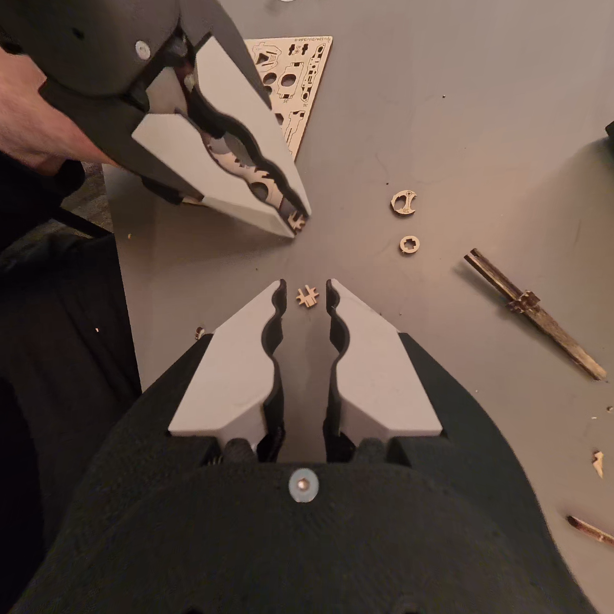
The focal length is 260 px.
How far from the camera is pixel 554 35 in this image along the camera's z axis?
17.9 cm

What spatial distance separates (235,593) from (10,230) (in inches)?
12.08

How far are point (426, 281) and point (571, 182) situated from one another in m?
0.106

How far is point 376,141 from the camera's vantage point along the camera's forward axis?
0.193m

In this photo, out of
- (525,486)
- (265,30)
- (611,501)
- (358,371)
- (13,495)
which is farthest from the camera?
(265,30)

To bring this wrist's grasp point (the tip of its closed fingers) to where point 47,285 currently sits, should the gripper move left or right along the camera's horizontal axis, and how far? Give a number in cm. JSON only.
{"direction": "left", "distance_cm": 25.7}

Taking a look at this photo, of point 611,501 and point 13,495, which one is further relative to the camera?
point 13,495

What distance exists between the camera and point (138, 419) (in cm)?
6.5

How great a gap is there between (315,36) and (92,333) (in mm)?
326

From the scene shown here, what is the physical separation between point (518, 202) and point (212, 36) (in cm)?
19.8

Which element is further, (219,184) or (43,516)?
(43,516)

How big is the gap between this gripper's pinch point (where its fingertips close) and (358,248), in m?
0.051

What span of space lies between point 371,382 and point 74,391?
262 millimetres

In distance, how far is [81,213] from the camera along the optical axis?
121.7cm

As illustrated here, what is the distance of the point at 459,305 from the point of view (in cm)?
15.9

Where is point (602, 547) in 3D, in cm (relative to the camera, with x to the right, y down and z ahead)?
(14.2, 11.6, 12.4)

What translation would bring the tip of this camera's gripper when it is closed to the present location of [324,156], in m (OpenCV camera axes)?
(0.013, -0.102, 0.047)

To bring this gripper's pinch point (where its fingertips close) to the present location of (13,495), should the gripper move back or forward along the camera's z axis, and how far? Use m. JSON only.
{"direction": "forward", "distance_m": 0.034}

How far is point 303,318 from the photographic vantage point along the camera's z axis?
7.00 inches

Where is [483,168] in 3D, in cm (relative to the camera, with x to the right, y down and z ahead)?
(11.8, -9.3, 17.2)

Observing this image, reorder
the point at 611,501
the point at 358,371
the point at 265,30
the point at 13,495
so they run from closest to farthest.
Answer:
the point at 358,371 → the point at 611,501 → the point at 13,495 → the point at 265,30

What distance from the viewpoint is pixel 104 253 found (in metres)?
0.263

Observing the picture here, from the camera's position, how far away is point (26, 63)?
125mm

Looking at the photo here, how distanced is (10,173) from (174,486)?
24.6 cm

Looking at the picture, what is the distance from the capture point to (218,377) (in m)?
0.076

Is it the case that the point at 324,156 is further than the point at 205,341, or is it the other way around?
the point at 324,156

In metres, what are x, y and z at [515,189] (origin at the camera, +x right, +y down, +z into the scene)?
(0.134, -0.075, 0.165)
